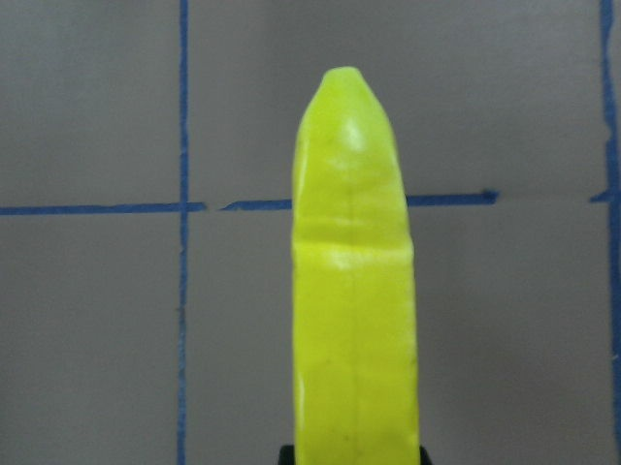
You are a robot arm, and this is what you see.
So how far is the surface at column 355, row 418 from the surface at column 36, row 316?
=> Around 53.6 cm.
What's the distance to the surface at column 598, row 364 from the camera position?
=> Around 35.9 cm.
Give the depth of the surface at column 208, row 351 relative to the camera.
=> Around 46.0 cm.
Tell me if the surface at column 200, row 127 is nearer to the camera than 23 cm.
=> No.
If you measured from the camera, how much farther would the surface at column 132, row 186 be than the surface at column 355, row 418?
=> Around 38.2 cm.
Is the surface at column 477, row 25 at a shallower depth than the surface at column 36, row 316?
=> Yes.
